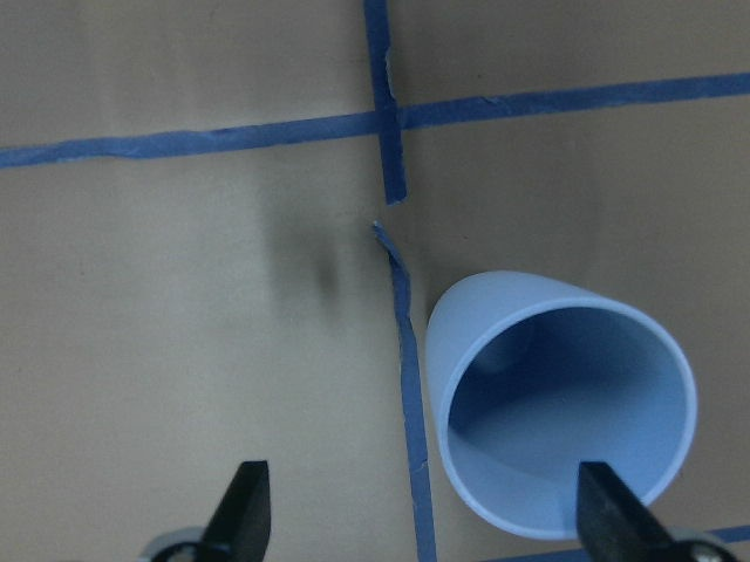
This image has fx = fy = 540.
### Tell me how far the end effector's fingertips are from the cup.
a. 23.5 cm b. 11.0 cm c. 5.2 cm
b

